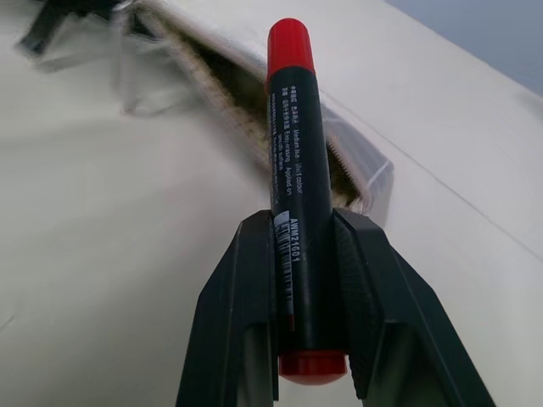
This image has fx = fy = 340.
[request] Check whether the distance from the camera to the spot at pixel (x=349, y=113) exceeds 70 cm. Answer yes or no.
[reply] no
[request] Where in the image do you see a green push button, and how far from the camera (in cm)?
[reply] not found
[request] Locate a red marker and estimate the distance from the camera (cm).
[reply] (x=293, y=170), 9.4 cm
